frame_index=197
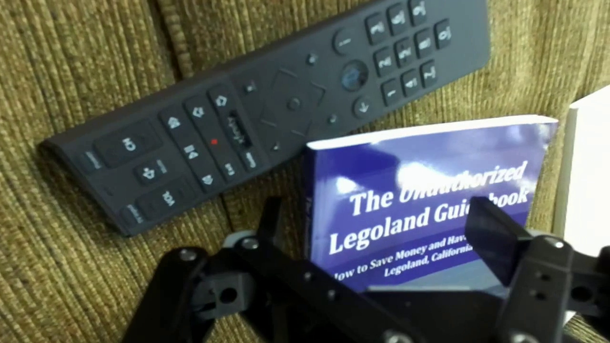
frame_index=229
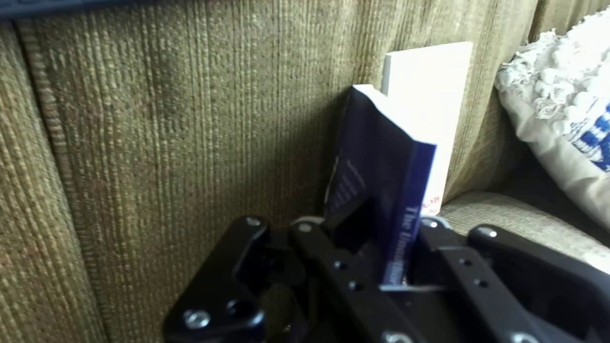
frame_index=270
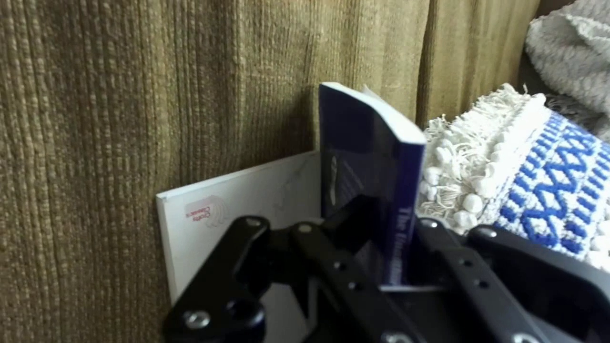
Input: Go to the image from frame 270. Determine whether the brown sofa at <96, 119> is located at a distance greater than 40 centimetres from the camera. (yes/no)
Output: No
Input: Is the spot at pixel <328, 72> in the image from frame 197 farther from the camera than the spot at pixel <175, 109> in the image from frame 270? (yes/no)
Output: No
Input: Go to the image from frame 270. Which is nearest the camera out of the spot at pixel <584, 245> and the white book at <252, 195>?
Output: The white book at <252, 195>
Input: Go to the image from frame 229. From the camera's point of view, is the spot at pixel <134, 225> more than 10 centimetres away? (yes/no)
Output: Yes
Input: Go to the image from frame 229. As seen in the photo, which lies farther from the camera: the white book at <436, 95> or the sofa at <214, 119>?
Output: The white book
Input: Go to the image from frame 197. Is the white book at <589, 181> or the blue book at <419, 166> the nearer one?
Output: The blue book
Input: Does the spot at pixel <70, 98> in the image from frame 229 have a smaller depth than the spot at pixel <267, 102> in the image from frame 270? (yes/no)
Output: Yes
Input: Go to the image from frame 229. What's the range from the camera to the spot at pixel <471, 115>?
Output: Approx. 38.2 centimetres
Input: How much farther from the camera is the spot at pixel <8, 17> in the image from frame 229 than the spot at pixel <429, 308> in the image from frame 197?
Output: 3.6 centimetres
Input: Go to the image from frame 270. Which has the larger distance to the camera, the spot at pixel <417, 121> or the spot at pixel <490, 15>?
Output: The spot at pixel <490, 15>
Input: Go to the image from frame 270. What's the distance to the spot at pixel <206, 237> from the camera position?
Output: Approx. 19.6 centimetres
